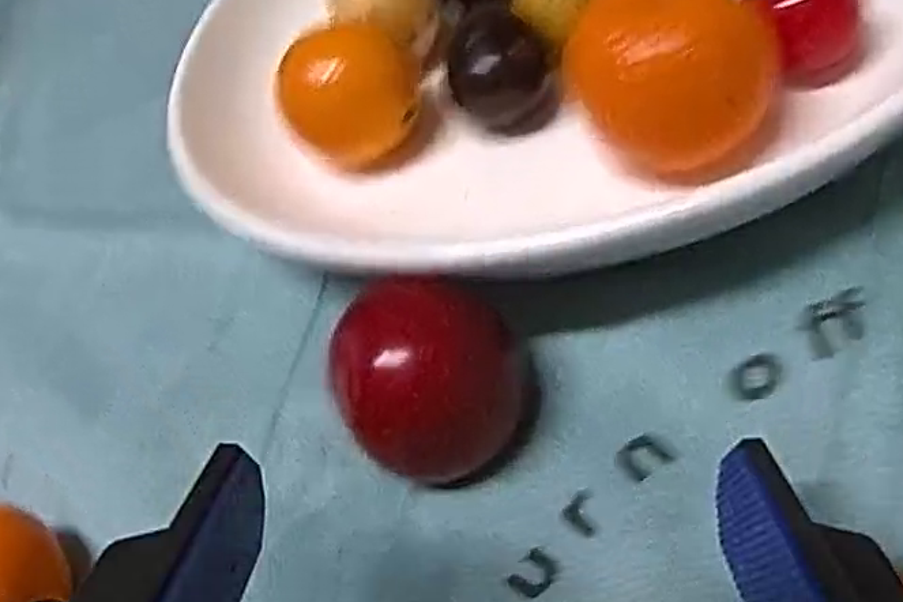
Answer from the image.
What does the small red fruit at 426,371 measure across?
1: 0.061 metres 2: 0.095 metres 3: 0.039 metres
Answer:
3
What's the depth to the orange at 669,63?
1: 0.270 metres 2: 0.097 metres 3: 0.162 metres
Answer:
3
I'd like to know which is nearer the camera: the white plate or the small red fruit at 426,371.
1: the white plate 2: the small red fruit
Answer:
2
